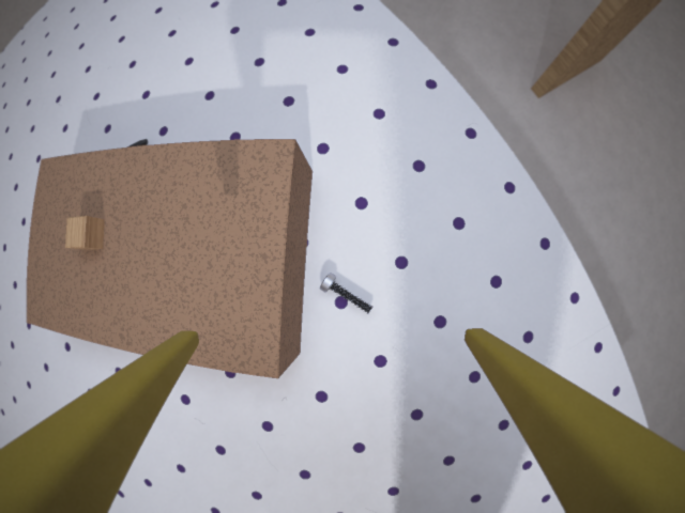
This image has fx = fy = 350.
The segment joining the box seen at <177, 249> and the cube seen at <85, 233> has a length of 69 mm.
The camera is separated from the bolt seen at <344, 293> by 258 mm.
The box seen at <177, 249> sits 206 mm from the camera.
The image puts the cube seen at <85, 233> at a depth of 190 mm.
